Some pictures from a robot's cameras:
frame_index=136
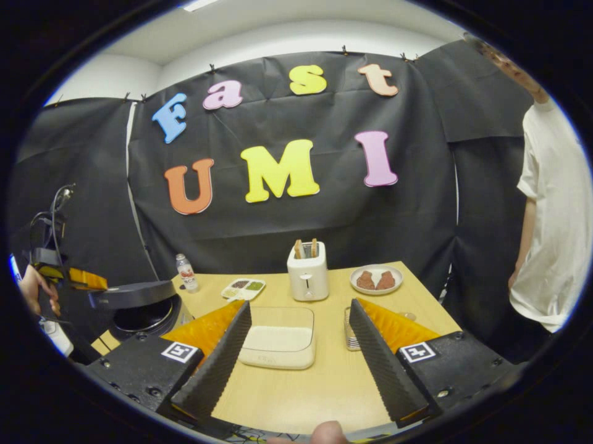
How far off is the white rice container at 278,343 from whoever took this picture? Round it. Measured from the camera, the white rice container at 278,343 is 0.41 m away.
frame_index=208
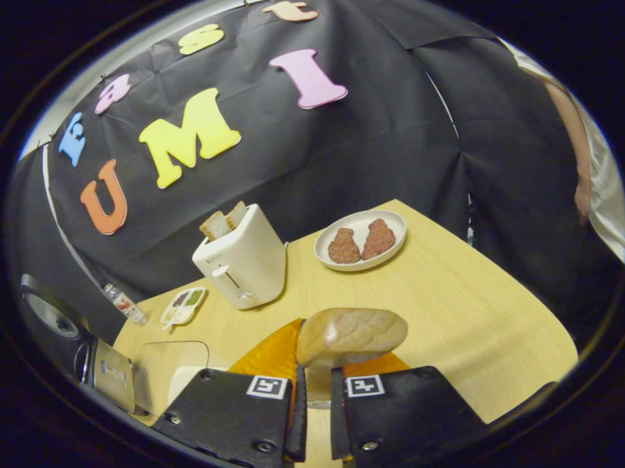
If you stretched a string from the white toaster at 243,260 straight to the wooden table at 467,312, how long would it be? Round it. From the white toaster at 243,260 to the wooden table at 467,312 it is 0.35 m.
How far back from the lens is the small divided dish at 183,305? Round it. The small divided dish at 183,305 is at a depth of 0.47 m.
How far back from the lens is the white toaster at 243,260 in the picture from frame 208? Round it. The depth of the white toaster at 243,260 in the picture from frame 208 is 0.34 m.
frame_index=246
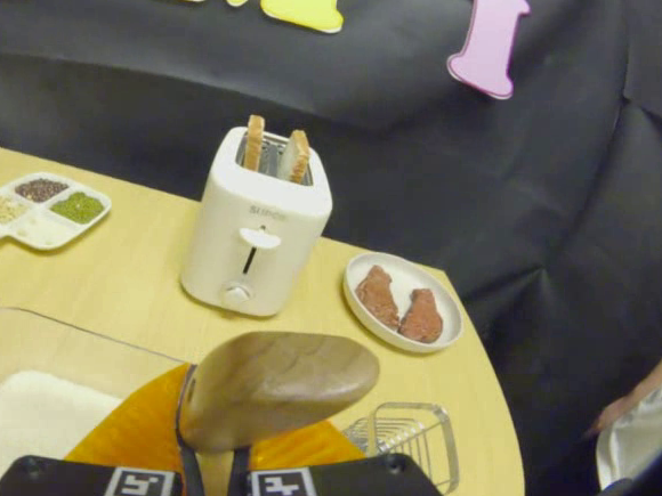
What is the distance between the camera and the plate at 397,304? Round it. The z-distance from the camera to the plate at 397,304 is 0.52 m.
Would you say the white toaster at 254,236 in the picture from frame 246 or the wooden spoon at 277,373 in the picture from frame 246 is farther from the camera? Ranking the white toaster at 254,236 in the picture from frame 246 and the wooden spoon at 277,373 in the picture from frame 246 by depth, the farther comes out as the white toaster.
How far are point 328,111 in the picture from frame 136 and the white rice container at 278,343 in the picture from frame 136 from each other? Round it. Taking depth into account, point 328,111 in the picture from frame 136 and the white rice container at 278,343 in the picture from frame 136 are 1.11 m apart.
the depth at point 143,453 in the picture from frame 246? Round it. Measured from the camera, point 143,453 in the picture from frame 246 is 0.08 m away.
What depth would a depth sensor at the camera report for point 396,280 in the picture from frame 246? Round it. The camera is separated from point 396,280 in the picture from frame 246 by 0.57 m.
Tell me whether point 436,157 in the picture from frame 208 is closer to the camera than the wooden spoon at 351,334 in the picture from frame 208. no
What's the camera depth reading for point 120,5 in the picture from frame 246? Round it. From the look of it, point 120,5 in the picture from frame 246 is 0.42 m from the camera.
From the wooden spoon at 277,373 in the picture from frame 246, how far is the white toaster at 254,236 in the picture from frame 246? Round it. In the real scene, the wooden spoon at 277,373 in the picture from frame 246 and the white toaster at 254,236 in the picture from frame 246 are separated by 0.25 m, point to point.
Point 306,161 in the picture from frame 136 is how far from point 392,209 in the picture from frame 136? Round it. The distance from point 392,209 in the picture from frame 136 to point 306,161 in the picture from frame 136 is 0.49 m.
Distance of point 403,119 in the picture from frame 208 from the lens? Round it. Point 403,119 in the picture from frame 208 sits 0.58 m from the camera.
